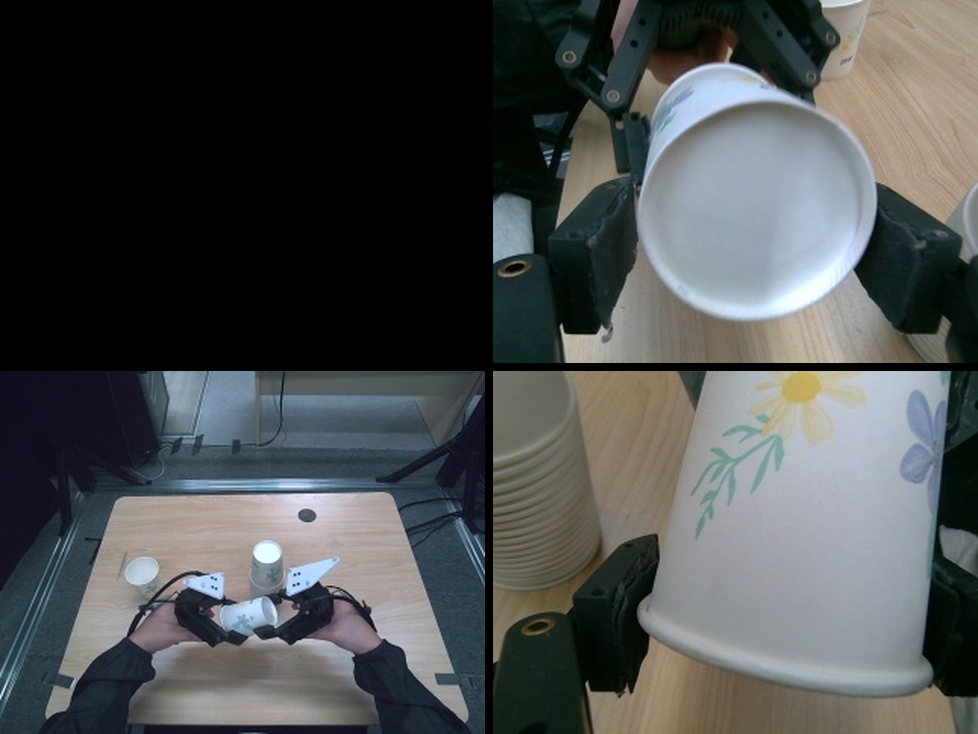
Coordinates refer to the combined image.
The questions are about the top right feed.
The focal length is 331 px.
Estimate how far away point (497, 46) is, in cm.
26.0
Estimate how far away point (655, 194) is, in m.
0.070
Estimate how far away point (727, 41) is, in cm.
17.8
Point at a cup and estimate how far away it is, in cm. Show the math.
Location: (754, 211)
Endpoints: (688, 304), (804, 102)
Span in the image = sqrt((804 - 688)**2 + (304 - 102)**2) = 233 px
Actual span ~ 5.1 cm
Depth = focal length * actual span / span in the image = 331 * 5.1 / 233 = 7.2 cm
